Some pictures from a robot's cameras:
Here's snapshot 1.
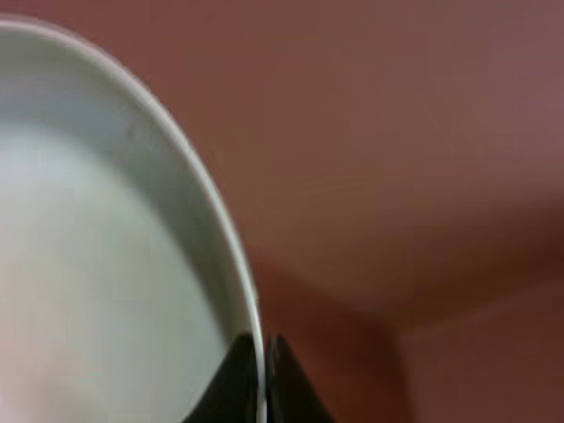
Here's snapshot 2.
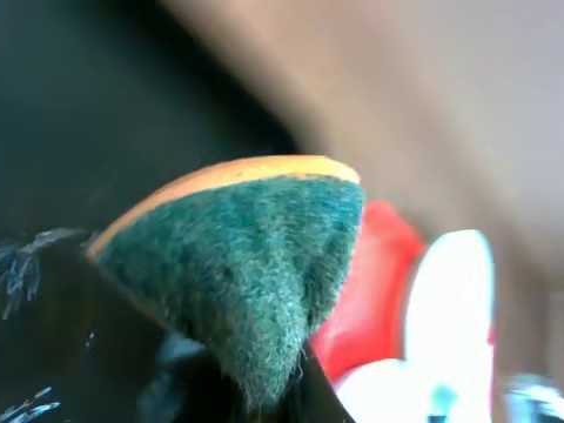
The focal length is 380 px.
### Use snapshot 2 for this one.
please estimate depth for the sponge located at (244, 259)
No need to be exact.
8 cm

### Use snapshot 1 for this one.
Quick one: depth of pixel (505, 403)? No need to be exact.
71 cm

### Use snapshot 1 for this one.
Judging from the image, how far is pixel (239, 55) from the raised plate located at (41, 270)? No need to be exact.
32 cm

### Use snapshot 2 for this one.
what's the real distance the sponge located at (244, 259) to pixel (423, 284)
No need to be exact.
33 cm

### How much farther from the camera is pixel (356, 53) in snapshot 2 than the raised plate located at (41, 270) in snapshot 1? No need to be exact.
20 cm

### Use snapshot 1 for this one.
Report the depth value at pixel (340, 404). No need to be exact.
68 cm

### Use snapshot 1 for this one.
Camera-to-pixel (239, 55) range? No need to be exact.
39 cm

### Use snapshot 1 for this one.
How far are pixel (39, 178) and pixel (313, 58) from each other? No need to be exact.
33 cm

